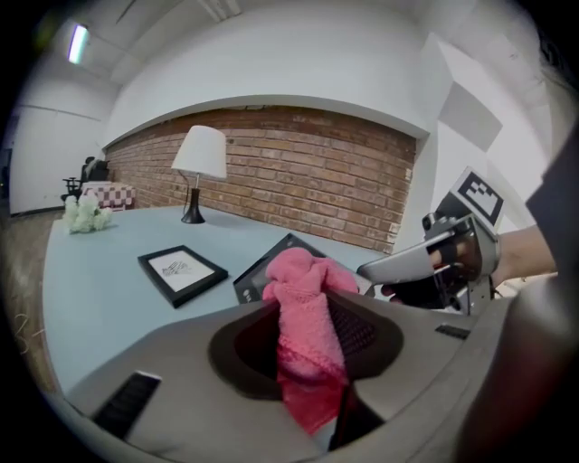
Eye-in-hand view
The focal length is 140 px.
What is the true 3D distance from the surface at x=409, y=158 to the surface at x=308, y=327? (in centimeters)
87.4 cm

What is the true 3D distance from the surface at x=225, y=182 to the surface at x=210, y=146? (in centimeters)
37.8 cm

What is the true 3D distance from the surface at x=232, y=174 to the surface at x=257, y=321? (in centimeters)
82.5 cm

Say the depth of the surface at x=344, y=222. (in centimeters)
66.7 cm

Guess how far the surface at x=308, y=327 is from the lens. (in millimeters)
80 mm

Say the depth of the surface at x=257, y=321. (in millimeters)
62 mm

